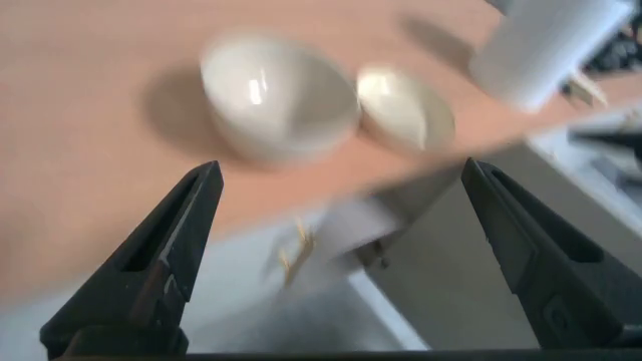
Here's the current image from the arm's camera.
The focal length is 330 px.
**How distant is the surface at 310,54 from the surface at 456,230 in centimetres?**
54.3

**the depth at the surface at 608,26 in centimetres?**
46.5

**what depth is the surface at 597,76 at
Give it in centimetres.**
90.1

